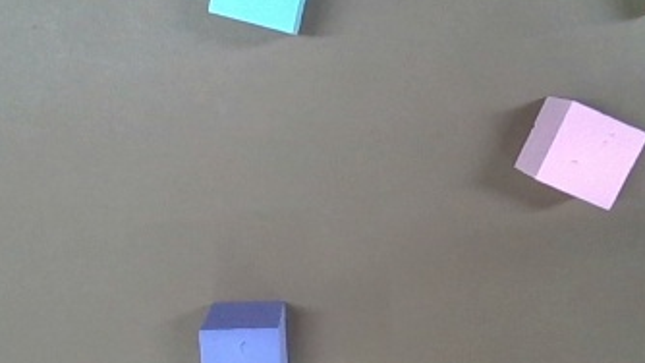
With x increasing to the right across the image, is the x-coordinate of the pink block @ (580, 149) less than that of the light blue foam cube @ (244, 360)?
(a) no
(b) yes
a
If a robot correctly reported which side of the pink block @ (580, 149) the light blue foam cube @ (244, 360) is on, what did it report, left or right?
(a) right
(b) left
b
